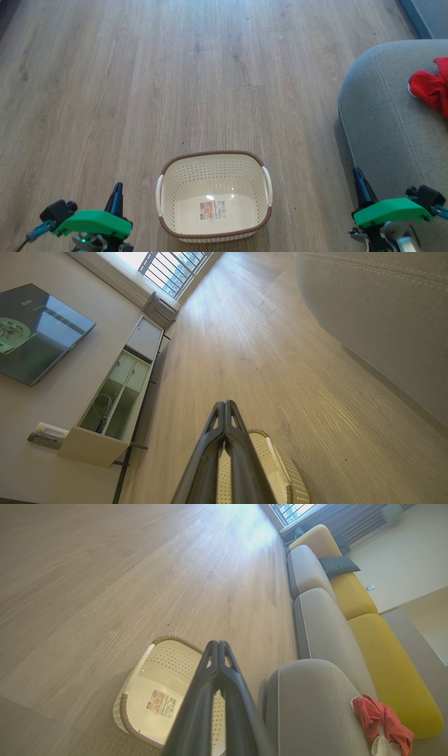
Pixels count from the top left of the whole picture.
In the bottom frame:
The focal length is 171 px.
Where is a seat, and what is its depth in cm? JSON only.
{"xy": [308, 707], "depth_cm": 61.0}
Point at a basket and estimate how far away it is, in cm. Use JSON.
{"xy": [140, 686], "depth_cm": 46.3}
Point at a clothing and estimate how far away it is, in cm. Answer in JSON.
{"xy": [380, 721], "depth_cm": 49.9}
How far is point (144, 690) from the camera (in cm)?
46.5
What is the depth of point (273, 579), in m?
1.787
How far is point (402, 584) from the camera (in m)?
2.136
